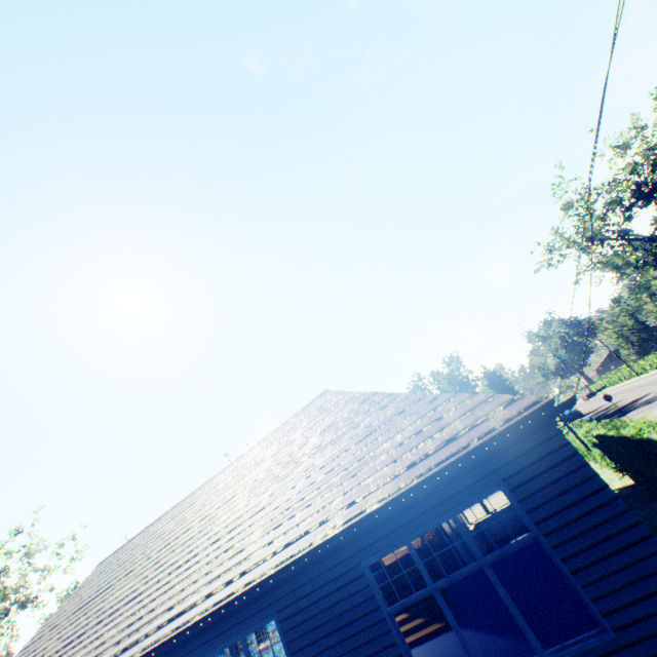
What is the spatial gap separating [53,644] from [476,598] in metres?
14.8

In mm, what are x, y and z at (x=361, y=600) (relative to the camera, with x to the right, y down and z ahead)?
(581, 4727, 5719)

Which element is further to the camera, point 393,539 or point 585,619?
point 585,619

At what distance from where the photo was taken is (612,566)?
4.39m

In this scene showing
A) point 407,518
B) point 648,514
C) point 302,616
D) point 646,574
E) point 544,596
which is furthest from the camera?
point 648,514

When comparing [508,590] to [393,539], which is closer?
[393,539]

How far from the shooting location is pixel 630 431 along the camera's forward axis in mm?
9461

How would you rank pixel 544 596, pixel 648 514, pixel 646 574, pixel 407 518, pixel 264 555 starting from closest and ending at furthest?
1. pixel 646 574
2. pixel 407 518
3. pixel 264 555
4. pixel 544 596
5. pixel 648 514

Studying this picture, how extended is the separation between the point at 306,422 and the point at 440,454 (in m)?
6.50

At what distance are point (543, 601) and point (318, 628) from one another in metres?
5.65

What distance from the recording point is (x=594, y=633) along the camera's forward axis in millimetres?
4336

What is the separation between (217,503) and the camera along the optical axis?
1137 centimetres

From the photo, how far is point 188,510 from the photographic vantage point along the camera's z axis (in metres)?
13.0

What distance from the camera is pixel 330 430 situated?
31.4 ft

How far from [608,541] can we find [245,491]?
9056mm

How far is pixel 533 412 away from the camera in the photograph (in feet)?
16.5

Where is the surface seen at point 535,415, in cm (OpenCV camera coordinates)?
(318, 133, 505)

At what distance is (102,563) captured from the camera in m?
16.0

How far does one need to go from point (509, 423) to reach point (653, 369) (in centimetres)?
5707

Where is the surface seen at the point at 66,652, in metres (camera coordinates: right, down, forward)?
(-8.28, 10.22, 10.37)

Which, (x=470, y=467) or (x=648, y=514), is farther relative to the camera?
(x=648, y=514)

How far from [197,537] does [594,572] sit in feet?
33.3

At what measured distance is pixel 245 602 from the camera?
627 cm
